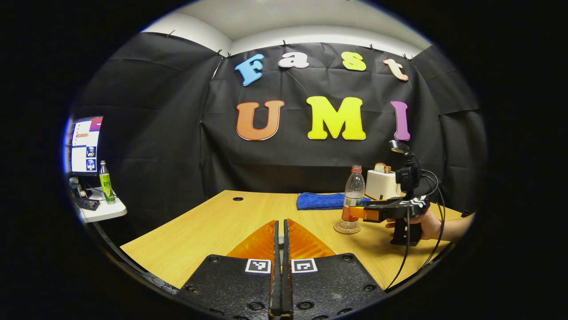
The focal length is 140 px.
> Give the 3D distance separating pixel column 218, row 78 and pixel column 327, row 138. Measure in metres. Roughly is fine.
0.99
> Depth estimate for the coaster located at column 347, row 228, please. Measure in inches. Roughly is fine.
14
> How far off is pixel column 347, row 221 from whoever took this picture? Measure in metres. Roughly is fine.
0.35
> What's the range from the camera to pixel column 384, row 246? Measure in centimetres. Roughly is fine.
22
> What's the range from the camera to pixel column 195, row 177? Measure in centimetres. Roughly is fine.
76
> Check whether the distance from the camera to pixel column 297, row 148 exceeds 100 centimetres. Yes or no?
no
